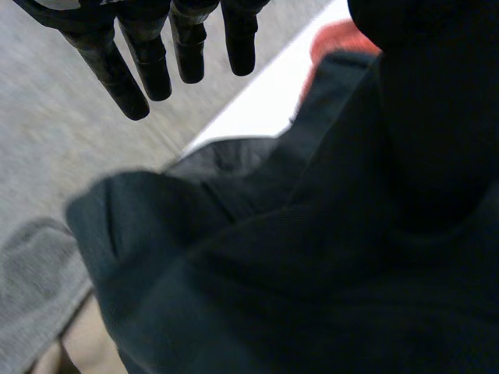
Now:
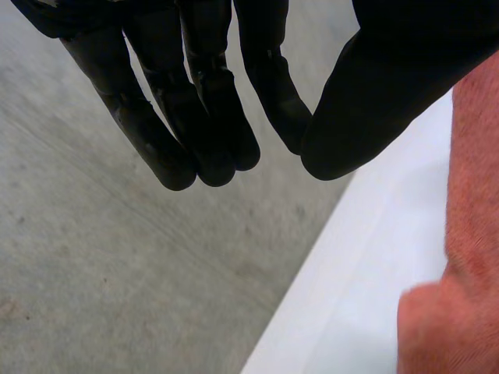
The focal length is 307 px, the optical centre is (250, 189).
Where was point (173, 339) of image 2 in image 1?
[60, 152]
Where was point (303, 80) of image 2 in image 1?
out of view
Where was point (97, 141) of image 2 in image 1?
out of view
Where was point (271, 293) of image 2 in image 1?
[179, 135]
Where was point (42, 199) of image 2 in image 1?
out of view
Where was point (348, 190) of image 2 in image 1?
[280, 57]
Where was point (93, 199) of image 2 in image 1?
out of view
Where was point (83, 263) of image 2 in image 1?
out of view
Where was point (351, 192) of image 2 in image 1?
[281, 59]
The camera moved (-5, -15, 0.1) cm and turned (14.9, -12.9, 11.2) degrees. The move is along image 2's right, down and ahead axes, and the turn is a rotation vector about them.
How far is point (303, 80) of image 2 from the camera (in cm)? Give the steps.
Match in image 1: out of view, so can't triangulate
Depth ≈ 78.3 cm
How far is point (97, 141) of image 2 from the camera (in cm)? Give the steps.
Match in image 1: out of view, so can't triangulate
Depth ≈ 57.4 cm
